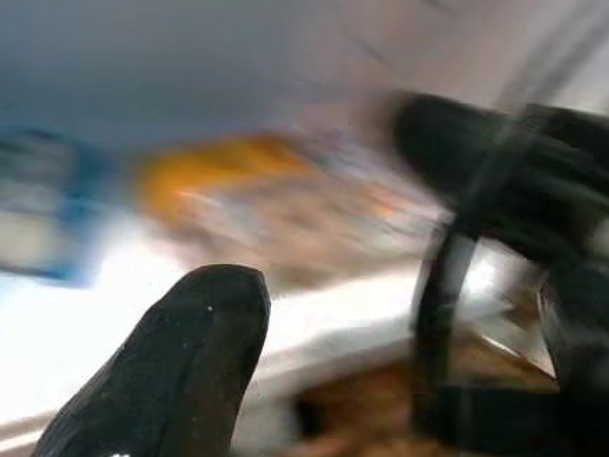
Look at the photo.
Q1. please estimate depth for the surface at (98, 255)
A1. 276 mm

Q2. Give me the range from the camera to the surface at (35, 389).
A2. 217 mm

Q3. Where along the depth axis is the surface at (302, 161), counting from the camera?
A3. 351 mm

Q4. Find how much deeper the surface at (7, 432) is than the surface at (233, 350) in this image.
A4. 128 mm

Q5. For this image, determine the depth of the surface at (296, 234).
A5. 299 mm

Q6. From where this photo was taken, how far away is the surface at (145, 204)?
A6. 302 mm

